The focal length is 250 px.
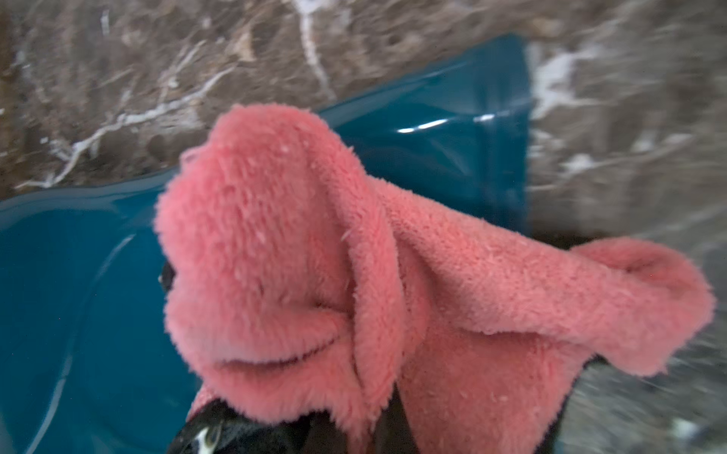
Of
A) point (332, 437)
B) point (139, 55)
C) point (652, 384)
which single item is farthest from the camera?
point (139, 55)

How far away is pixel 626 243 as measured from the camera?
0.305 ft

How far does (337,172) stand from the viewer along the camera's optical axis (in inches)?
2.99

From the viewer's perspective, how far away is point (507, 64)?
108 millimetres

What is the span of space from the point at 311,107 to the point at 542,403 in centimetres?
15.1

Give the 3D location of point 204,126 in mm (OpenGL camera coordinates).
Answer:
(-96, 56, -154)

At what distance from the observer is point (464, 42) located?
0.113 meters

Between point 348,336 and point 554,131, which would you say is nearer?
point 348,336

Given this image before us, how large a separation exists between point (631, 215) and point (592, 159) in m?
0.026

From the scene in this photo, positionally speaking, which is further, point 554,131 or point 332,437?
point 554,131

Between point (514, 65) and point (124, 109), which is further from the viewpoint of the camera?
point (124, 109)

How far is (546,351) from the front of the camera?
8.7cm

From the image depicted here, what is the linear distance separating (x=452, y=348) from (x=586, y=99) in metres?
0.108

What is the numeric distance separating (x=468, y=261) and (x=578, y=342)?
0.043m

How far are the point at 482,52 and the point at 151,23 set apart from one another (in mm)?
195

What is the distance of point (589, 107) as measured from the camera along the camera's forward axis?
0.104 m

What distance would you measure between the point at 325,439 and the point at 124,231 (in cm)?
18.3

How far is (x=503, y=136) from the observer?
111 mm

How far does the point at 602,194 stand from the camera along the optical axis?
10.6 cm

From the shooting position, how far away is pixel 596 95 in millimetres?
103

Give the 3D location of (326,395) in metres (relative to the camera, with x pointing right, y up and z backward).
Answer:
(-0.009, -0.042, -0.067)

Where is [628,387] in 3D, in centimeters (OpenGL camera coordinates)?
(11.5, -6.6, -11.0)

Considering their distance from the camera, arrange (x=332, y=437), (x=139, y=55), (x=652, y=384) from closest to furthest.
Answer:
(x=332, y=437)
(x=652, y=384)
(x=139, y=55)
